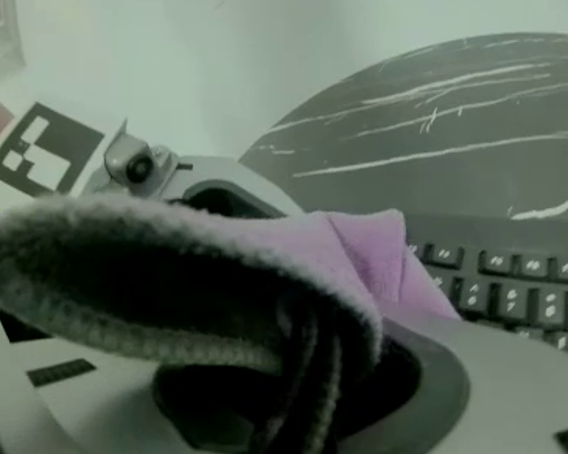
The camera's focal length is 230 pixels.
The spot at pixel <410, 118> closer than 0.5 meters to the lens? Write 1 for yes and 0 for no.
1
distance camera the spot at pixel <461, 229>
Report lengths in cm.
11.8
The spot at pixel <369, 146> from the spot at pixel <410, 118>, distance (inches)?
2.7
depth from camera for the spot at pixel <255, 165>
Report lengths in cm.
36.4
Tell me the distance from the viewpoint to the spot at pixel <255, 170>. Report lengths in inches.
13.9
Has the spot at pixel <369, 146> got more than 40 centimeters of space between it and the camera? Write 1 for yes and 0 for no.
0
